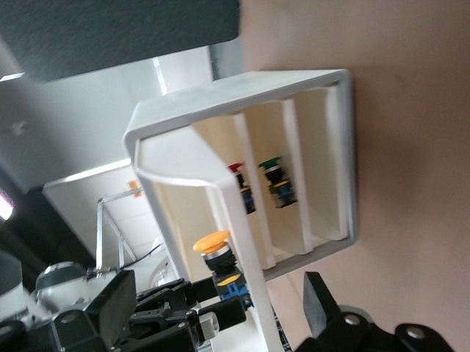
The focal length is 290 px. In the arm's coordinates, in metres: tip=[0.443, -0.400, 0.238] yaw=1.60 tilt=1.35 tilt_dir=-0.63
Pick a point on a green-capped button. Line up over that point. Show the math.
Green-capped button: pixel (270, 163)
Going straight down, the gripper lands: right of the picture
Gap right in the picture ≈ -0.192 m
Gap up in the picture ≈ -0.181 m
Picture right, in the arm's axes = (cos(yaw), sin(yaw)) = (cos(1.60), sin(1.60)) = (-0.029, 1.000)
Picture up, in the arm's axes = (-sin(yaw), cos(yaw)) = (-1.000, -0.029)
Move = gap right · picture right + gap up · picture up = -0.192 · (-0.029, 1.000) + (-0.181) · (-1.000, -0.029) = (0.187, -0.187) m
Target = tip + move = (0.443, -0.400) + (0.187, -0.187) = (0.630, -0.587) m
Distance to move = √(0.187² + (-0.187)²) = 0.264 m
Already lined up (within 0.02 m)? 0.264 ≥ 0.02, so no
